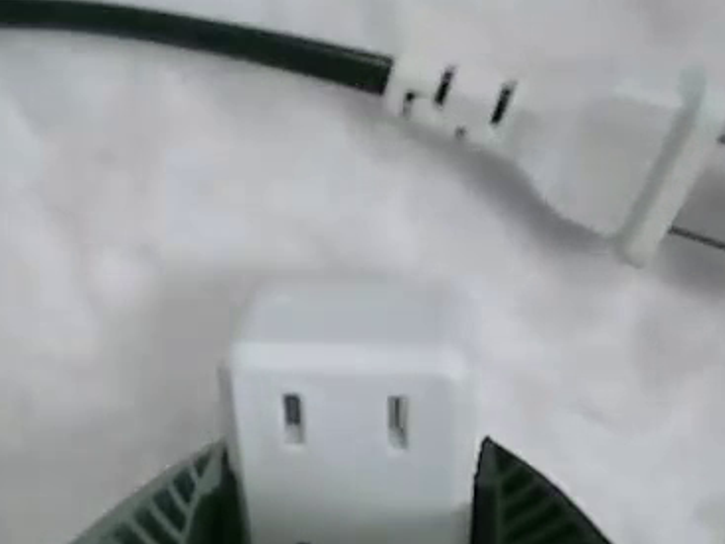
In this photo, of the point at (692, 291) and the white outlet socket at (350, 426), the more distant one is the point at (692, 291).
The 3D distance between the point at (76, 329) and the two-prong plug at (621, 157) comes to 3.2 inches.
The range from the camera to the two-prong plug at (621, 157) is 4.4 inches.
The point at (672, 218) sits 4.4 inches from the camera.
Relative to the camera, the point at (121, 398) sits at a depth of 5.3 inches.
